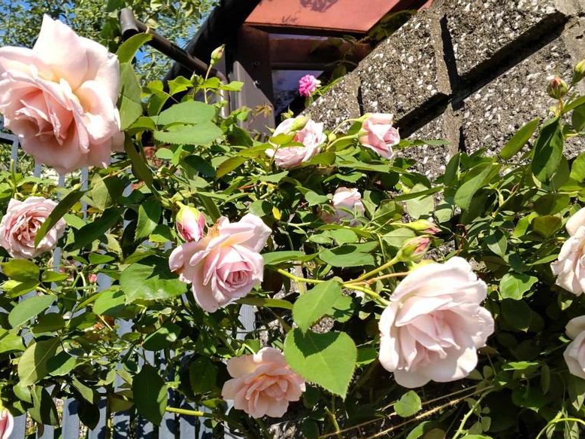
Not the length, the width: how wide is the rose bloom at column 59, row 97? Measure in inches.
Approx. 3.6 inches
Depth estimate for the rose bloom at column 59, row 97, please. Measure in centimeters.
Approx. 50.8 centimeters
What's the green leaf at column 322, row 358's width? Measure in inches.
Approx. 1.6 inches
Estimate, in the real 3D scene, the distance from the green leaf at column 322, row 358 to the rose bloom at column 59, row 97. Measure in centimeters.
Approx. 25.1 centimeters
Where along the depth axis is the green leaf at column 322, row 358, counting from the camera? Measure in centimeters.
Approx. 56.8 centimeters
